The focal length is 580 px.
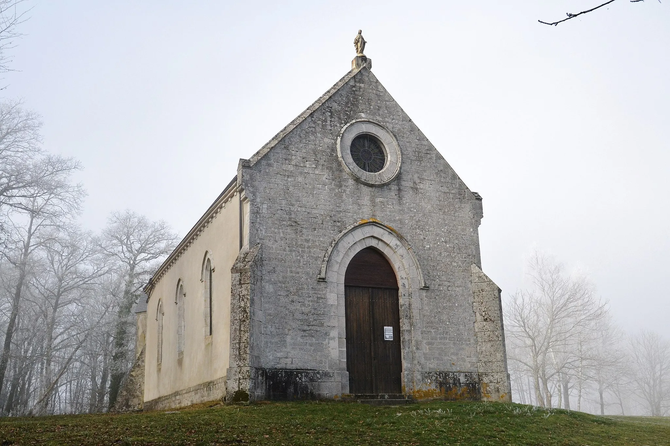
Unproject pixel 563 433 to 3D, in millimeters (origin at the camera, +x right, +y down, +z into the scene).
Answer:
(5005, 4608, 12688)

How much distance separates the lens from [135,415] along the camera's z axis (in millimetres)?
13492

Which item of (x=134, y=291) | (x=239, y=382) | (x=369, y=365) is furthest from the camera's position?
(x=134, y=291)

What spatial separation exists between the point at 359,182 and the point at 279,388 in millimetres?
6303

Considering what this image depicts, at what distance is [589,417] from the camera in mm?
15289

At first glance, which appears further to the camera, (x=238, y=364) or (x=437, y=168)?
(x=437, y=168)

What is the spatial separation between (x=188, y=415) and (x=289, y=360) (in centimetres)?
322

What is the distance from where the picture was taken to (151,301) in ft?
94.1

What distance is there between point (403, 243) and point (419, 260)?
27.1 inches

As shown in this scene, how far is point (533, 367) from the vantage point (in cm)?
3706

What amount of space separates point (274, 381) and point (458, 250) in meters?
7.19

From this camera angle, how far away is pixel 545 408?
15.1 m

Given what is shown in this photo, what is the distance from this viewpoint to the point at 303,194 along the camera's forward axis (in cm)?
1617

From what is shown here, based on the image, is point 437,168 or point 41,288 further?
point 41,288

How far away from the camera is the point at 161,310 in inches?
1013

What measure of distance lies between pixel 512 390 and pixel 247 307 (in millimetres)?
73821

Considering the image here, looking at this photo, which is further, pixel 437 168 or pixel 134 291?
pixel 134 291

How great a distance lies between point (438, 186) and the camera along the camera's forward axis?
1838 centimetres

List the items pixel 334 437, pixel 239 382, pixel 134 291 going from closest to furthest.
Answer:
pixel 334 437 < pixel 239 382 < pixel 134 291

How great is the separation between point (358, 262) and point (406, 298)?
5.75ft

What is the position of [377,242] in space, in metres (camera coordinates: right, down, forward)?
(1.24, 0.58, 16.91)

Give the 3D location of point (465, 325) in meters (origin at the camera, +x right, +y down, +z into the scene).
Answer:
(3.88, 3.07, 17.23)

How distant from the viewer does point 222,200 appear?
687 inches
